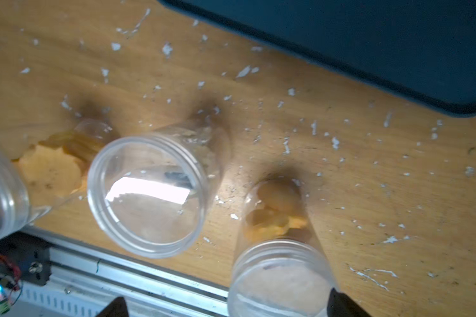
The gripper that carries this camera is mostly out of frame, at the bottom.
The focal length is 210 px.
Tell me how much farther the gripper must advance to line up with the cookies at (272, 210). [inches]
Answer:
Roughly 3.1 in
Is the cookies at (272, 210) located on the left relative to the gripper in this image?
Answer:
No
